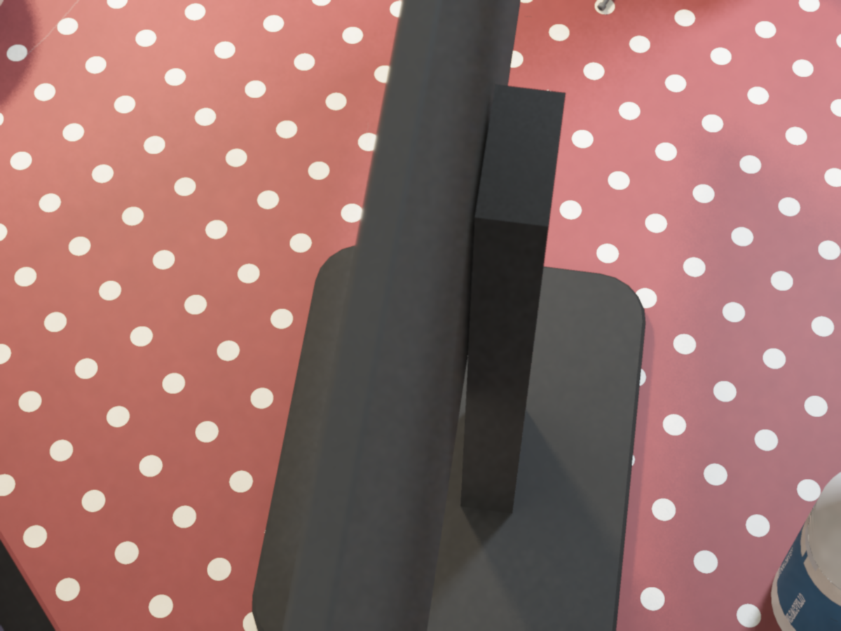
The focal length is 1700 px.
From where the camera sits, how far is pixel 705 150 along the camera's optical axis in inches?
36.09

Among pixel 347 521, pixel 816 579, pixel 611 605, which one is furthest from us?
pixel 611 605

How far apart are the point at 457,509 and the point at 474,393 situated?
0.130 metres

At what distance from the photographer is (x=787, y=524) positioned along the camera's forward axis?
2.684ft

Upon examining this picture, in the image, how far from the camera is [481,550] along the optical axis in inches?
31.57

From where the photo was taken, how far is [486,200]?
576 mm

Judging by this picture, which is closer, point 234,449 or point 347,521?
point 347,521

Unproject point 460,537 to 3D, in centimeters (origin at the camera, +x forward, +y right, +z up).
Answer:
(80.5, 1.9, -10.5)

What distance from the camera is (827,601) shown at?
28.77 inches

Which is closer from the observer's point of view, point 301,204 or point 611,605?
point 611,605

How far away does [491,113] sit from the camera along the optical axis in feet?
1.941

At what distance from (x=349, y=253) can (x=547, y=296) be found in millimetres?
105

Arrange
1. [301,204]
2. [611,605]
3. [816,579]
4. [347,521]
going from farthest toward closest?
[301,204] → [611,605] → [816,579] → [347,521]

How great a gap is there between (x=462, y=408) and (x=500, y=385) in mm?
151

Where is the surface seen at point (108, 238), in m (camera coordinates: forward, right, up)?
(0.892, -0.164, 0.040)

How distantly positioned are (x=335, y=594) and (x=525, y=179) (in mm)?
315

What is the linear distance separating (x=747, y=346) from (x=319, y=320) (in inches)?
8.57

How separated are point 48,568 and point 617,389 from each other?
0.289 meters

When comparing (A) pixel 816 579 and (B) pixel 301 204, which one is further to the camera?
(B) pixel 301 204

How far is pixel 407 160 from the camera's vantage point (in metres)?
0.321

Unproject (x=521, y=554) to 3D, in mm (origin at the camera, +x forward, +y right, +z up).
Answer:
(801, 48, -113)

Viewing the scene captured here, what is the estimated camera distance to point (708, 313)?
87.1 centimetres

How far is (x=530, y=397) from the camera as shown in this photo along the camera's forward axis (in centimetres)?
83.8
